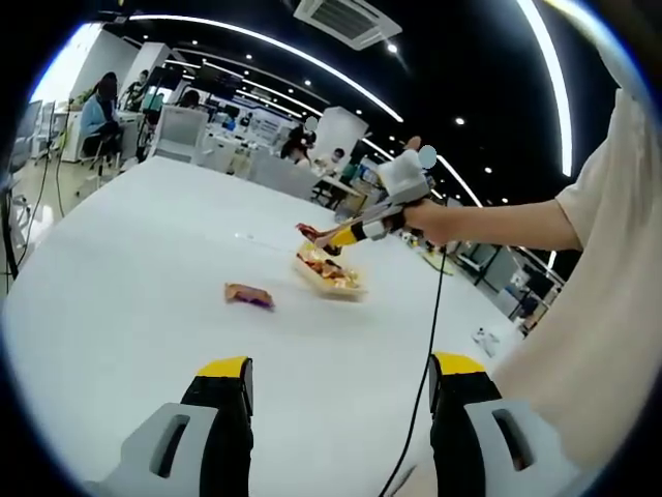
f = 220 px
Q1. Depth reading at the tray at pixel (329, 278), in millimeters? Just the number.
A1. 517

Q2. Find the distance between the orange snack packet at pixel (249, 295) and the camera. Report lengths in millimeters. Just the number.
A2. 334

Q3. The red packet at pixel (308, 232) is how far from the camera, in millimeters? Just the number.
A3. 389

Q4. Who's farther from the camera here, point (387, 99) or point (338, 221)?
A4. point (387, 99)

Q5. Range to point (278, 170), in millimeters? Just the number.
A5. 1181

